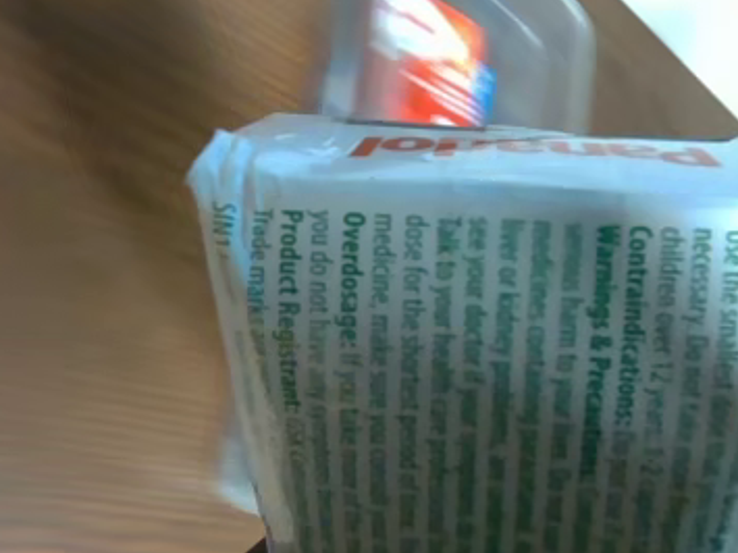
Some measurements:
<question>Now determine: the spot at pixel (626,227) or the spot at pixel (104,314), which is farther from the camera? Answer in a sentence.</question>
<answer>The spot at pixel (104,314) is deeper.</answer>
<question>Now determine: the spot at pixel (69,171) or the spot at pixel (570,200), which is farther from the camera? Answer in a sentence.</question>
<answer>The spot at pixel (69,171) is deeper.</answer>
<question>Determine whether the spot at pixel (443,25) is positioned at a distance of less than 80 cm from the camera. Write 1 for yes and 0 for no.</question>
<answer>1</answer>
<question>Would you say the spot at pixel (146,285) sits under 80 cm away from the camera? Write 1 for yes and 0 for no.</question>
<answer>1</answer>
<question>What's the camera depth reading for the spot at pixel (435,84)? Tell me briefly.</question>
<answer>35.3 cm.</answer>
